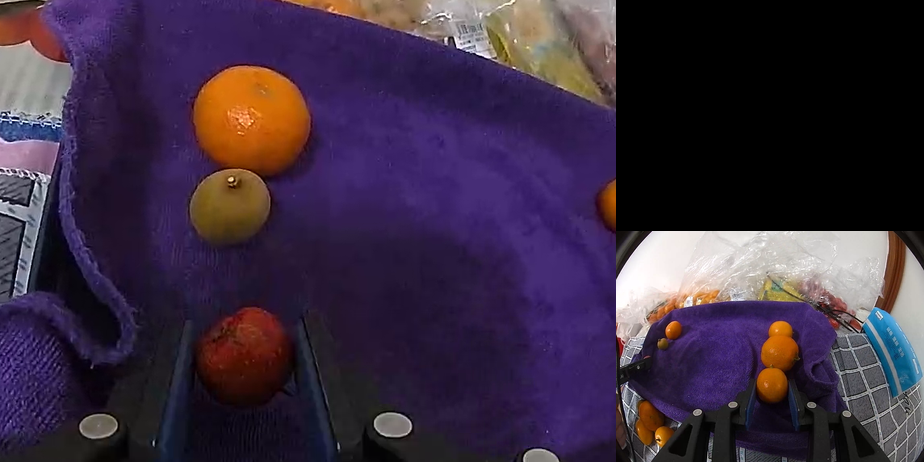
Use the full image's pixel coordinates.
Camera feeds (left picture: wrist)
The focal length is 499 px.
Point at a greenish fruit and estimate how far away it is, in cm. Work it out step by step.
Position in the image: (229, 207)
Endpoints: (189, 207), (271, 207)
Apparent size = 271 - 189 = 82 px
Physical size ≈ 2.5 cm
Distance from the camera = focal length × physical size / apparent size = 499 × 2.5 / 82 = 15.2 cm
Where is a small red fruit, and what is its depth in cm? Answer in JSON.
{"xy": [243, 356], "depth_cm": 10.2}
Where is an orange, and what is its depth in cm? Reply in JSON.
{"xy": [252, 118], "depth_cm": 16.2}
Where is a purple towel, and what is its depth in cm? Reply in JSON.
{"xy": [454, 210], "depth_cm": 19.7}
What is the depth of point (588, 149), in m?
0.244
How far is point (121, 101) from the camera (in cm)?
16.0
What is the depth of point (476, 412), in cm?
14.2
